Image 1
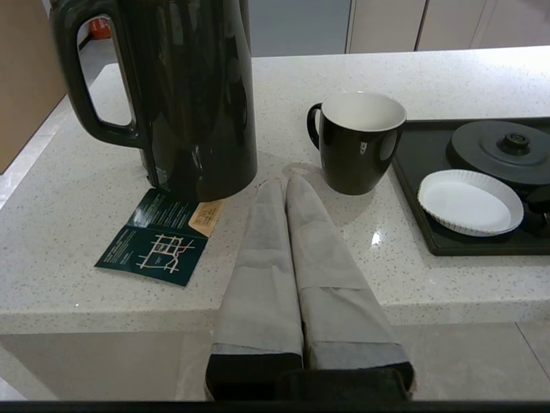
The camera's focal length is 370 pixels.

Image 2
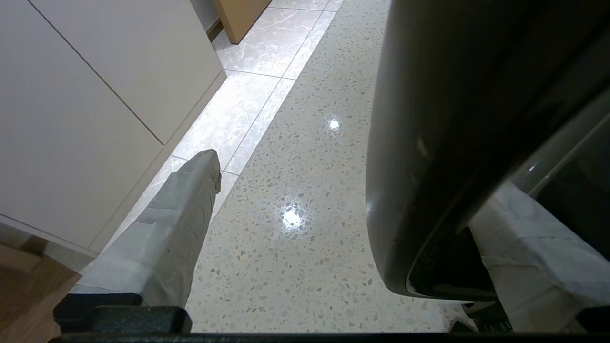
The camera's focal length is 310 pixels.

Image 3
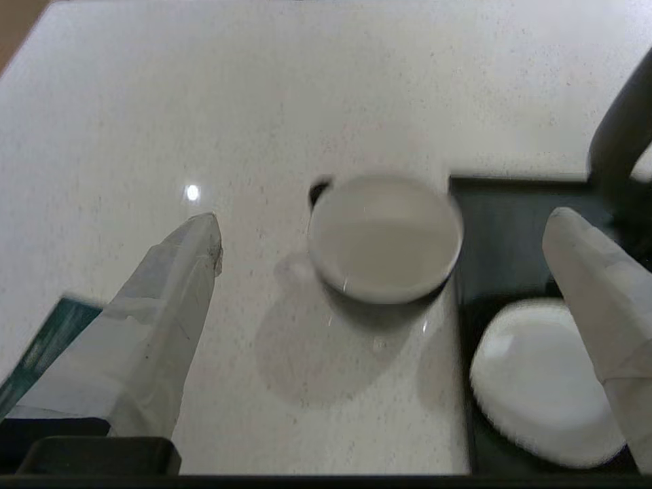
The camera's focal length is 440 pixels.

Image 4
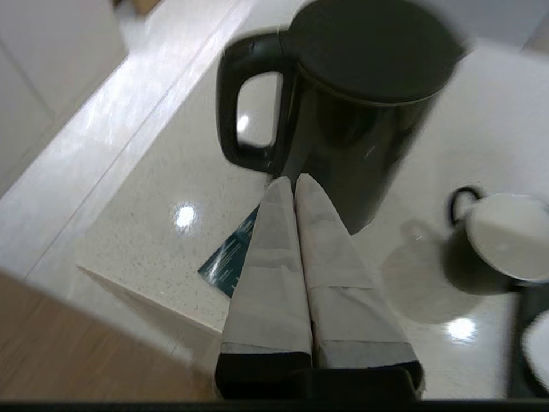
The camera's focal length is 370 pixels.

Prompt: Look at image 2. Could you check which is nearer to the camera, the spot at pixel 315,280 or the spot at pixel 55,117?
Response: spot at pixel 315,280

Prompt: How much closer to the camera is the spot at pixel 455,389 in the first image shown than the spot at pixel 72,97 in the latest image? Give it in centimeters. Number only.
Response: 49.9

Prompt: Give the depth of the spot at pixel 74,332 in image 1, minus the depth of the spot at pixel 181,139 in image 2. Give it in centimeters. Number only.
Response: -114.2

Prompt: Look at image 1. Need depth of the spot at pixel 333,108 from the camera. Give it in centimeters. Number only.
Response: 43.3

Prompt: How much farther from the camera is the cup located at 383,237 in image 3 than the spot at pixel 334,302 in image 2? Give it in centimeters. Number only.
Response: 8.4

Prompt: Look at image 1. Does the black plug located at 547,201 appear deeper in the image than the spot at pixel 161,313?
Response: Yes.

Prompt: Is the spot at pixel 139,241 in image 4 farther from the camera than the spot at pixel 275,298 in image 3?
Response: Yes.

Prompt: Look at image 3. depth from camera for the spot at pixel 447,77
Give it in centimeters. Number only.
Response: 49.6

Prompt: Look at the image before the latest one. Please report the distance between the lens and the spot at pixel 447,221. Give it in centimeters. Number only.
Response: 27.0

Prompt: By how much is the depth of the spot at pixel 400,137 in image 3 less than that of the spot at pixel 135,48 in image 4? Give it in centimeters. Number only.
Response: 140.1

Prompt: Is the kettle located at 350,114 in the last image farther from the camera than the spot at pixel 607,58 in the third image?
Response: No.

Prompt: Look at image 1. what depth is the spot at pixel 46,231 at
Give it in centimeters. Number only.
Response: 40.0

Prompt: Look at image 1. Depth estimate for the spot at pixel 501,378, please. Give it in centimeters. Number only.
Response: 108.2

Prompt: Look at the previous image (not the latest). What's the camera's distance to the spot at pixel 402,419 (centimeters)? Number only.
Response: 30.2

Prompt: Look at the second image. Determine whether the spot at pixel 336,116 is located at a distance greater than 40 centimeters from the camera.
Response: No.

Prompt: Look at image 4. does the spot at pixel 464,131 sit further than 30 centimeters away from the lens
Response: Yes.

